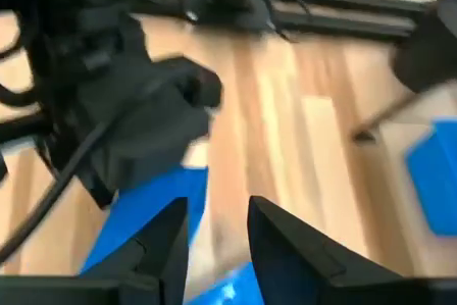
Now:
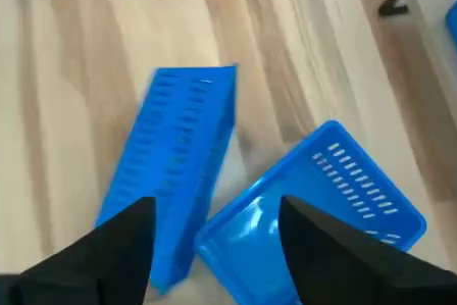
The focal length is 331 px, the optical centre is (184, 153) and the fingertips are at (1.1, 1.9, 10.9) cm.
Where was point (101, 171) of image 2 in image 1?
[80, 240]
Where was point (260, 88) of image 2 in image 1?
[239, 185]
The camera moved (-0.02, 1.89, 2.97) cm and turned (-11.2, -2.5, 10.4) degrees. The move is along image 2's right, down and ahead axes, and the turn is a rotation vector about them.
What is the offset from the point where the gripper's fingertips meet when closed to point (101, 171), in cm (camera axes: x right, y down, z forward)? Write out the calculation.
In image 1: (80, 240)
Lens distortion: small
Corrected for the turn = (80, 240) rotated by (11.2, 2.5, -10.4) degrees = (110, 188)
Shift in y = 188 - 171 = 17 px
Pixels from centre = 188 - 153 = 35 px
Depth = (focal length × move down - pixels from centre × move ahead) / shift = (331 × 1.89 - 35 × 2.97) / 17 = (625.59 - 103.95) / 17 = 521.64 / 17 = 30.7 cm
Right of the camera = (x - centre x) × depth / focal length = (101 - 184) × 30.7 / 331 = -7.7 cm
Down from the camera = (y - centre y) × depth / focal length = (171 - 153) × 30.7 / 331 = 1.7 cm
Offset = (right, down, depth) - fingertips = (-7.7, 1.7, 30.7) - (1.1, 1.9, 10.9) = (-8.8, -0.2, 19.8) cm
Is that point where the fingertips would close? no
